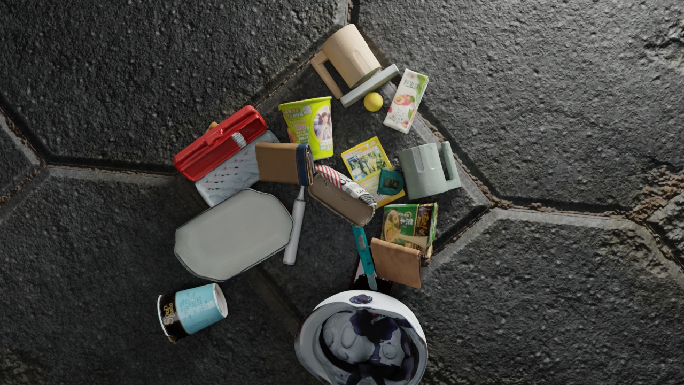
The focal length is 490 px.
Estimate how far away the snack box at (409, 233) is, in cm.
101.1
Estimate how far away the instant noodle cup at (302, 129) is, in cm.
101.7
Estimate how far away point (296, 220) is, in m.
1.049
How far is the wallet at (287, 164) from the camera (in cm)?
99.0
